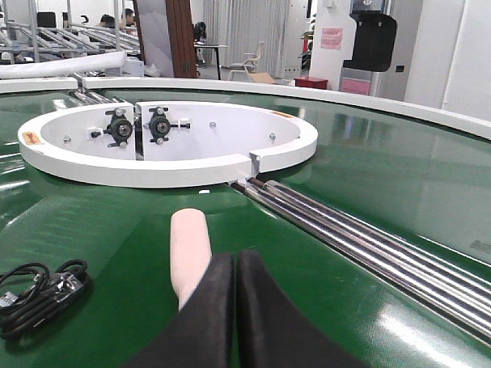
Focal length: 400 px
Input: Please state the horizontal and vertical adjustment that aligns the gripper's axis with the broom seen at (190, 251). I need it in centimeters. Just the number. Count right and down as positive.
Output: -3.7, 11.9
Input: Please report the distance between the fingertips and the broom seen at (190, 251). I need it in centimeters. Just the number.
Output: 24.8
